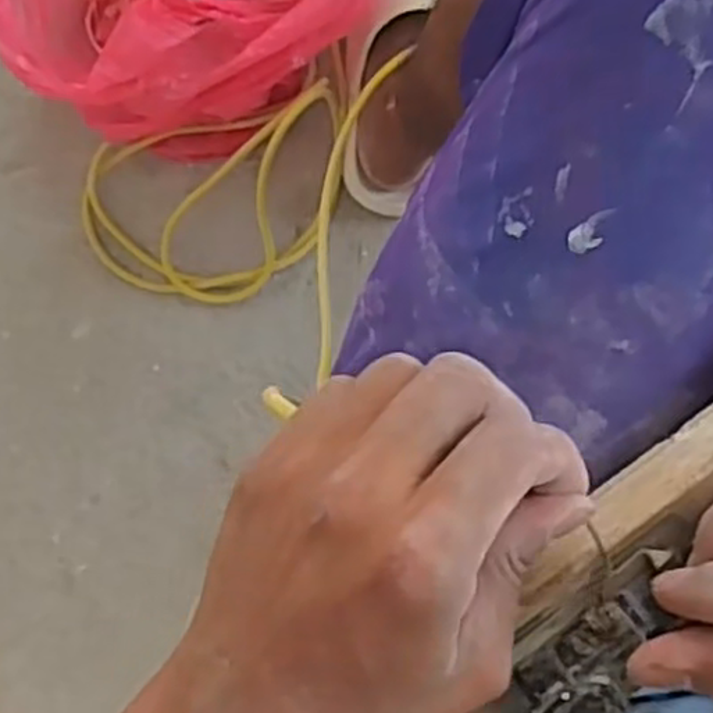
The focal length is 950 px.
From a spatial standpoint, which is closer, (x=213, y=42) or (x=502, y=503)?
(x=502, y=503)

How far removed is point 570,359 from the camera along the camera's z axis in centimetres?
29.0

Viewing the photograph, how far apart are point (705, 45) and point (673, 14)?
0.042 ft

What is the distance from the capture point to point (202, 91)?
68.4 cm

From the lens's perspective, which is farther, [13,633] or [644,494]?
[13,633]

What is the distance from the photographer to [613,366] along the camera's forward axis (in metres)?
0.29

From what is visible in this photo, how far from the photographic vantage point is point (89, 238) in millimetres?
802

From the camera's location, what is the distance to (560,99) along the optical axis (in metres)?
0.29

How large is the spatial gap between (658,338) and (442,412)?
8.4cm

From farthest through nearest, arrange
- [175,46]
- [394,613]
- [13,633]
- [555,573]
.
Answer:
1. [13,633]
2. [175,46]
3. [555,573]
4. [394,613]

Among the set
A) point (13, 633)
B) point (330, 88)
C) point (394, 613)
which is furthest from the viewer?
point (13, 633)

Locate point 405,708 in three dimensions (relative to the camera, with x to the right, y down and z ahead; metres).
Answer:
(0.012, 0.085, 0.232)

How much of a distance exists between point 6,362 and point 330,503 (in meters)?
0.67

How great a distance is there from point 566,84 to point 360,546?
15.6 centimetres

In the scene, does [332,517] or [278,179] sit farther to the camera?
[278,179]

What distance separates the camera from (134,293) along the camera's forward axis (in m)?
0.81

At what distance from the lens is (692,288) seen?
28.9cm

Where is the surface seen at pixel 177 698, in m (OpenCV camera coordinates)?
(-0.047, 0.090, 0.252)

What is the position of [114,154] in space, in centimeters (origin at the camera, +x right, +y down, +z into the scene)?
(-20.2, -16.8, 78.5)

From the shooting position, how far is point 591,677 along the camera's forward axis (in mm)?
275

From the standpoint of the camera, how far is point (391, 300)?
1.036 feet

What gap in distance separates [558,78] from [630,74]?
2.2 centimetres
